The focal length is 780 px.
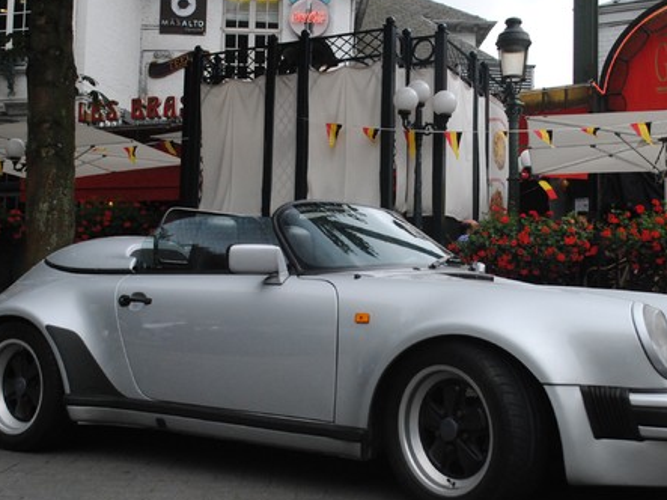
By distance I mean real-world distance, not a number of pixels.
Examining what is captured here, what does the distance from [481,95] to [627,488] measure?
855cm

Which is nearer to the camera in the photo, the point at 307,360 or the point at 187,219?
the point at 307,360

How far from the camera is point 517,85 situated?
11225 mm

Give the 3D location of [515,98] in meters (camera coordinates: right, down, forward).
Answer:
(2.55, -2.12, 10.86)

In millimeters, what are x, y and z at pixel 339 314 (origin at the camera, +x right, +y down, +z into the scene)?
(27, 281, 3418)

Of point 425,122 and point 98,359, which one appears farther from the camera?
point 425,122

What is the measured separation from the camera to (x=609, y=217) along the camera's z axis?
296 inches

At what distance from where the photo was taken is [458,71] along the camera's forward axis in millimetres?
10486

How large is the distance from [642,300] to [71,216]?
18.0ft

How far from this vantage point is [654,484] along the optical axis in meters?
2.82

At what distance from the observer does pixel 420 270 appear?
3.85 meters

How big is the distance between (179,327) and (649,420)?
2.21 metres

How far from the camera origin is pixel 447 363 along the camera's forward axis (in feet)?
10.2

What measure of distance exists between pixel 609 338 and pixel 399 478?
1.05 meters

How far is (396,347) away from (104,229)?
309 inches

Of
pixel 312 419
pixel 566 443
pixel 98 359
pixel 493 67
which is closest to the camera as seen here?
pixel 566 443

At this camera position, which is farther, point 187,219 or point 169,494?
point 187,219

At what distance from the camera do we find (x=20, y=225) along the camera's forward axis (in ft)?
33.4

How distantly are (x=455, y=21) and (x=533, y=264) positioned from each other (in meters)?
21.0

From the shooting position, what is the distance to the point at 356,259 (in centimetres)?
379

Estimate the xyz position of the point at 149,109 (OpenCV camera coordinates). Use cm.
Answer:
(-419, -321, 1784)

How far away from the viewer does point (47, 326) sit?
168 inches

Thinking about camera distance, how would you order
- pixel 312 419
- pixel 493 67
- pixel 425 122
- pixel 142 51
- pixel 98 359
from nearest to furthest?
pixel 312 419 < pixel 98 359 < pixel 425 122 < pixel 142 51 < pixel 493 67
